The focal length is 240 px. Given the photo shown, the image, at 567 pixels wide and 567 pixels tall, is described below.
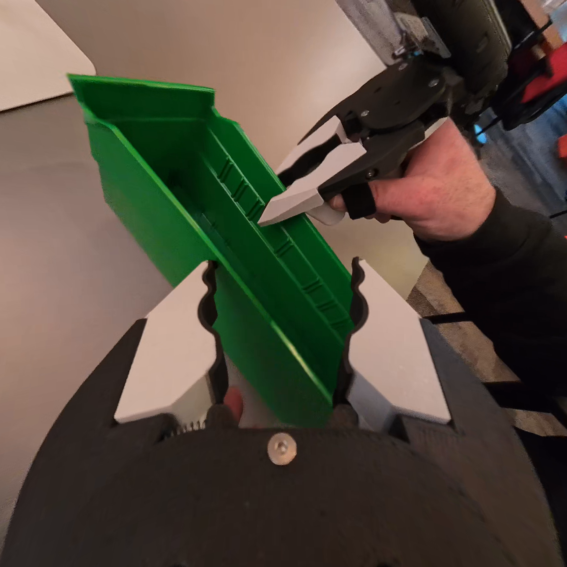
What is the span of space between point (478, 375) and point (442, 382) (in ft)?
6.179

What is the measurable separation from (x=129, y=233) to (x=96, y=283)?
0.184 feet

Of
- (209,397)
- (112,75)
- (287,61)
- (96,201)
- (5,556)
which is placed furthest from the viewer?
(287,61)

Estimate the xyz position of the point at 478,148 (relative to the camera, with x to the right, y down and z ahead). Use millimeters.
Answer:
(1845, -1278, 2250)

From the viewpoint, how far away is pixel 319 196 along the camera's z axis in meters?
0.178

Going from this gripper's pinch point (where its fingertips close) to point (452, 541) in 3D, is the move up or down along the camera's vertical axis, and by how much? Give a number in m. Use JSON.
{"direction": "down", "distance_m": 0.057}

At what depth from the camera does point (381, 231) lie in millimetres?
387

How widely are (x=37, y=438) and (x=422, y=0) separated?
1.187 feet

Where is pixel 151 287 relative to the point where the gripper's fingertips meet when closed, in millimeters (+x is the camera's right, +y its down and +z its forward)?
(-129, 20, 80)

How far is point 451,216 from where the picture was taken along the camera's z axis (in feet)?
0.615

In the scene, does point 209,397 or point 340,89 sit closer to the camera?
point 209,397

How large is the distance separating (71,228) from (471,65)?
0.324 metres

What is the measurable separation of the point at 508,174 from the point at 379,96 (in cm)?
330.1

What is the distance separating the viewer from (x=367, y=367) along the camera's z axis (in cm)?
7.0

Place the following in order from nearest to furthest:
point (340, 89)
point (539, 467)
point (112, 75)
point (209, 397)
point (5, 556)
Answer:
1. point (5, 556)
2. point (209, 397)
3. point (112, 75)
4. point (539, 467)
5. point (340, 89)

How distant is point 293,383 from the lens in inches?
6.46

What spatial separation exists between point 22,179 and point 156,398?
277mm

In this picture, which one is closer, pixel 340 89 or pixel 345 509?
pixel 345 509

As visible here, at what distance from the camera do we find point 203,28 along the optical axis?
341 millimetres

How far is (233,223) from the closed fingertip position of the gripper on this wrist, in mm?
118

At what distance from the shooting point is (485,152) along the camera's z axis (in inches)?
90.94

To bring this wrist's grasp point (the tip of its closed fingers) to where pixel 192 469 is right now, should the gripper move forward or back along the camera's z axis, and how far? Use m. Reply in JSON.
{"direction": "back", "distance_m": 0.105}

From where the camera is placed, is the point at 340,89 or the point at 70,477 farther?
the point at 340,89

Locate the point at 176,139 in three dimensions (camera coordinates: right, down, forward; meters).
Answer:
(-0.094, -0.127, 0.209)

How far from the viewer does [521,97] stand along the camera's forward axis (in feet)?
4.778

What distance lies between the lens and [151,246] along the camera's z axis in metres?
0.200

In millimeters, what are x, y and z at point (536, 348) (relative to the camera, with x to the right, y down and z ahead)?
(267, 69, 251)
